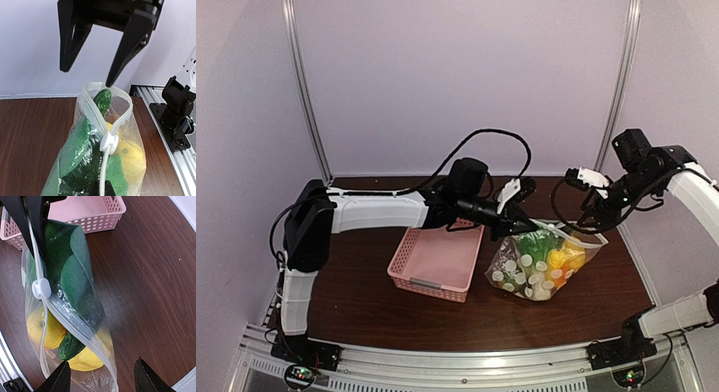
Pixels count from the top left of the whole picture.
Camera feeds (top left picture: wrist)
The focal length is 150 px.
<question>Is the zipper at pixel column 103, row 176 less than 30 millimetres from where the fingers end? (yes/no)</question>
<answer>Yes</answer>
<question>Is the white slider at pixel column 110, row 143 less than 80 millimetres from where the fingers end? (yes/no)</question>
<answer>Yes</answer>
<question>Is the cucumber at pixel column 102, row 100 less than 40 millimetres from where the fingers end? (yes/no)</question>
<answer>No</answer>
